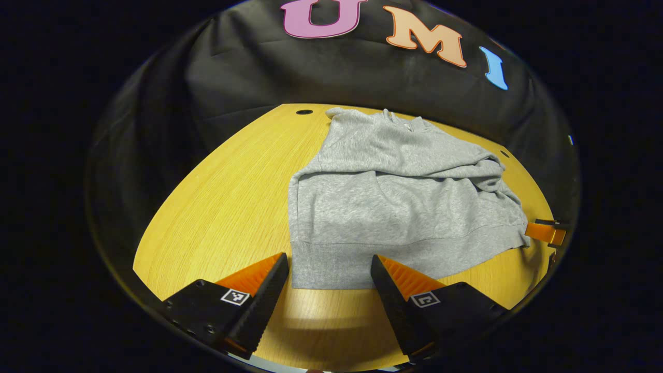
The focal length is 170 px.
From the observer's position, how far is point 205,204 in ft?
0.615

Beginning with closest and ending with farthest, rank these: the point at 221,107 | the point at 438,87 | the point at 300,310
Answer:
1. the point at 300,310
2. the point at 438,87
3. the point at 221,107

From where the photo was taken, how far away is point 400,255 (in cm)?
14.2

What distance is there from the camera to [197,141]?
543 millimetres

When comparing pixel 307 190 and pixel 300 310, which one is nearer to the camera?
pixel 300 310

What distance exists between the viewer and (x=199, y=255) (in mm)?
131

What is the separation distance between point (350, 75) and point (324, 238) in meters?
0.584

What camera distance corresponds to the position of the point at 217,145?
60.5 centimetres

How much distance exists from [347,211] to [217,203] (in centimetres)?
17.6

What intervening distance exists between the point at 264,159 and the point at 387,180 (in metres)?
0.204

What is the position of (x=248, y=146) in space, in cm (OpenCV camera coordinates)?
(-17.3, -10.1, 30.7)

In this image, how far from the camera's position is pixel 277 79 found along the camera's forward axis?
455mm

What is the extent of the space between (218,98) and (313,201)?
0.652 metres

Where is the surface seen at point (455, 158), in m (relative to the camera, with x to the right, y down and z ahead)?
(0.206, -0.058, 0.216)

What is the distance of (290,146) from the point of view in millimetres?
303

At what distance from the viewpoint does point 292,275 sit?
129mm

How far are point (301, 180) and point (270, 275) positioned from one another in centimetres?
14.4

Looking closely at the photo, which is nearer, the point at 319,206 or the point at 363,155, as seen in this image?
the point at 319,206

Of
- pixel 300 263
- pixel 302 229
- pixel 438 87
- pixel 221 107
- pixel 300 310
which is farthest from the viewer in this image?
pixel 221 107

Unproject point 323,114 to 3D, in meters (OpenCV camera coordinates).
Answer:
(-0.022, -0.253, 0.450)

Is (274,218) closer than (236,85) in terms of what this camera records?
Yes

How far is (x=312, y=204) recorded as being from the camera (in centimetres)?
18.8

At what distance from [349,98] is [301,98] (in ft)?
0.584
